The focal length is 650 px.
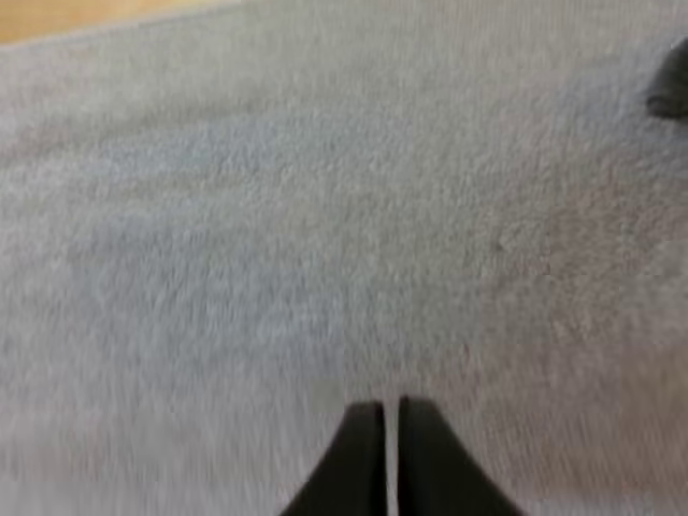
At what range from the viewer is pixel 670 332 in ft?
0.661

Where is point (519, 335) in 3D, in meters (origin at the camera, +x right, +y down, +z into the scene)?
(0.054, 0.022, 0.212)

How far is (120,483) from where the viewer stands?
0.777 feet

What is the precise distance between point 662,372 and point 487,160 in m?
0.091

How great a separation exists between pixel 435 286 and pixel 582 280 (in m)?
0.047

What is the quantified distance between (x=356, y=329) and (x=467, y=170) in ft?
0.230

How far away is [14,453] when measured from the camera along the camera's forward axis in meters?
0.252

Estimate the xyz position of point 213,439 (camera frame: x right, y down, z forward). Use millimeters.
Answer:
(-48, 60, 231)

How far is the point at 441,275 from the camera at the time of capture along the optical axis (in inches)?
8.86

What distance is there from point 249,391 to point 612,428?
11.9cm

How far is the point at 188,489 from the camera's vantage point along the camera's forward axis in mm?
229

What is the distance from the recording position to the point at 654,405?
0.647 feet

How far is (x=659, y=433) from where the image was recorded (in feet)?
0.639

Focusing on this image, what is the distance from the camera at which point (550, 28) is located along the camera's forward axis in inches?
9.89

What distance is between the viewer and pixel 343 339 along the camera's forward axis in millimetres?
228

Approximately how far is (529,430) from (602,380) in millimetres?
27

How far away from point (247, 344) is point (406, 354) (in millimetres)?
60

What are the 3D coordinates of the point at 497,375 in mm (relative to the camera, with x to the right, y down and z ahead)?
(47, 34, 210)
